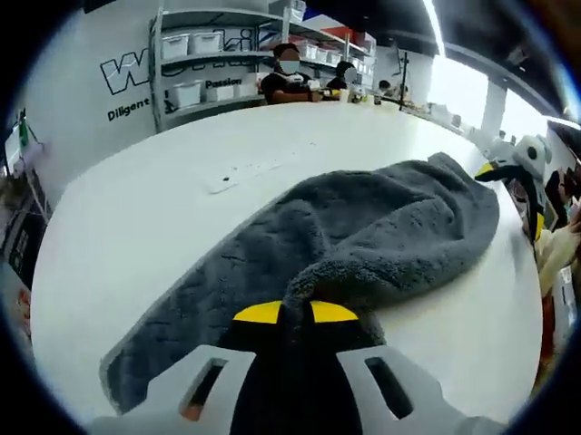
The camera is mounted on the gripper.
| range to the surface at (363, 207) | 20.9 cm |
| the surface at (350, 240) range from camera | 15.7 cm |
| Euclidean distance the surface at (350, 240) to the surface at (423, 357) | 12.3 cm |
